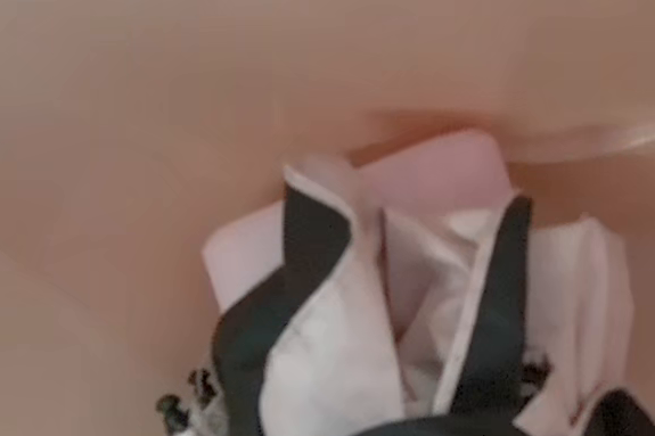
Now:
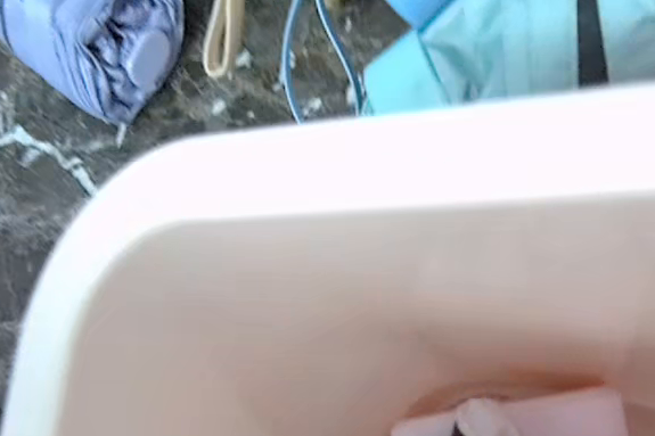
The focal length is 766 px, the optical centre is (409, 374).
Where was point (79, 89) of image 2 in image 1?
out of view
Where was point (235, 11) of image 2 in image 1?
out of view
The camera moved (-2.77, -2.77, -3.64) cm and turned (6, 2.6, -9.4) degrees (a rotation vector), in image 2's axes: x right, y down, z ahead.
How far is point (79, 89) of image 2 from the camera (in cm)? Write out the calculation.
In image 1: out of view, so can't triangulate
Estimated depth ≈ 31.6 cm
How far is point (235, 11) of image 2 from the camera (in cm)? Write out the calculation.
In image 1: out of view, so can't triangulate
Estimated depth ≈ 29.4 cm
